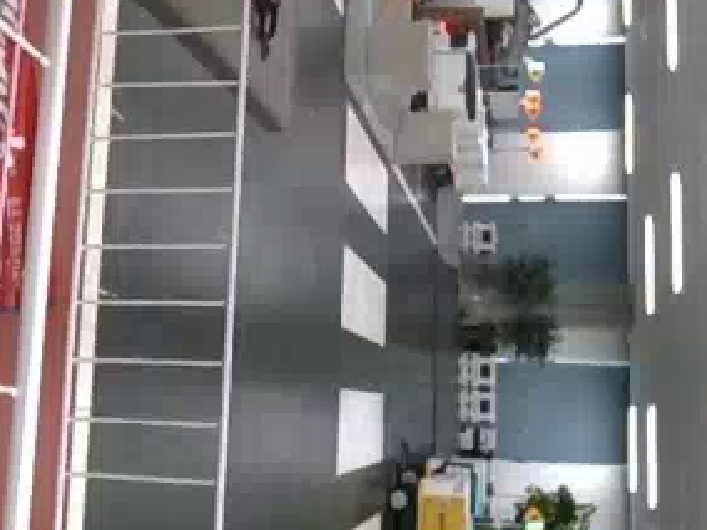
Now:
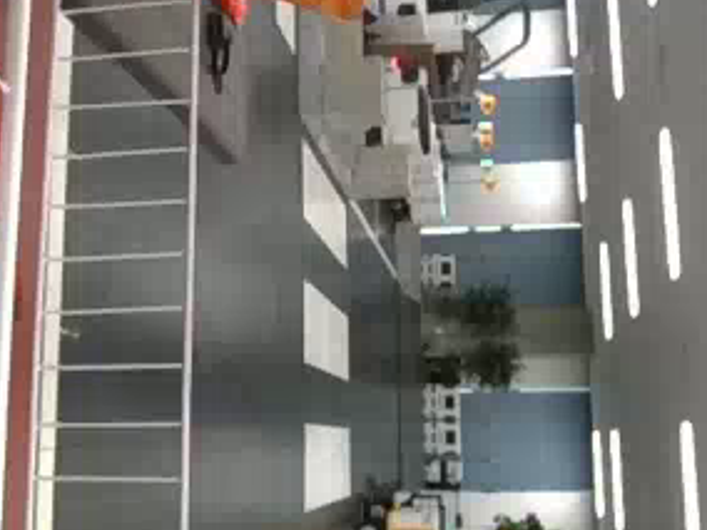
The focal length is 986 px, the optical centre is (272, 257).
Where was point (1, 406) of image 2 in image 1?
[32, 396]
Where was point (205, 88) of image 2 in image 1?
[253, 55]
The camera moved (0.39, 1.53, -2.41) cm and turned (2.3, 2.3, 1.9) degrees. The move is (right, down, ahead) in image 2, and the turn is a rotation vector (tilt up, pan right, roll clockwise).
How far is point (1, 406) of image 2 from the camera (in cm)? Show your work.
Same point in image 1: (32, 396)
Lens distortion: small
With the camera's turn undone = (32, 396) rotated by (-2.3, -2.3, -1.9) degrees = (-7, 447)
Disparity in y = 447 - 406 = 41 px
Pixels from centre = 447 - 257 = 190 px
Depth = (focal length · move down - pixels from centre · move ahead) / disparity = (986 · 1.53 - 190 · (-2.41)) / 41 = (1508.58 - (-457.9)) / 41 = 1966.48 / 41 = 48.0 cm
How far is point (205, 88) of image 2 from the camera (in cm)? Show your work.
Same point in image 1: (253, 55)
Lens distortion: small
With the camera's turn undone = (253, 55) rotated by (-2.3, -2.3, -1.9) degrees = (208, 97)
Disparity in y = 97 - 88 = 9 px, too small to triangulate
Depth ≈ 150.0 cm
